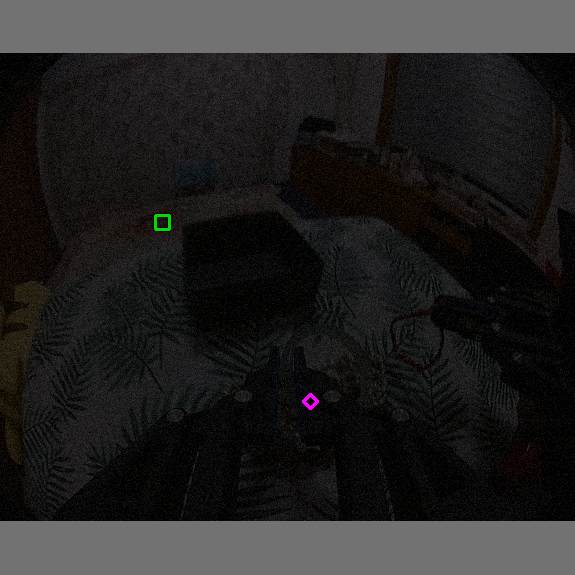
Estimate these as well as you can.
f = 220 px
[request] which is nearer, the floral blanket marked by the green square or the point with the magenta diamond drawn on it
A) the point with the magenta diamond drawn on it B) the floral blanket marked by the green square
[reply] A
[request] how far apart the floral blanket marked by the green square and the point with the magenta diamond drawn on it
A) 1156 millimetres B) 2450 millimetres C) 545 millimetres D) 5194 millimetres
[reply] A
